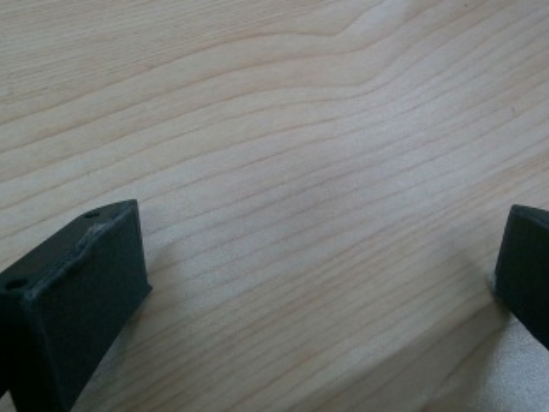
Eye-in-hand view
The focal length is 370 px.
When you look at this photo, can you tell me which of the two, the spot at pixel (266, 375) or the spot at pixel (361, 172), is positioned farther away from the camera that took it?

the spot at pixel (361, 172)

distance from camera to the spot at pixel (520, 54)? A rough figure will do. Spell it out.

one hundred thirty-one millimetres

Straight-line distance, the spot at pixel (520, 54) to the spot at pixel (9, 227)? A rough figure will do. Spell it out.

one hundred seventy-six millimetres

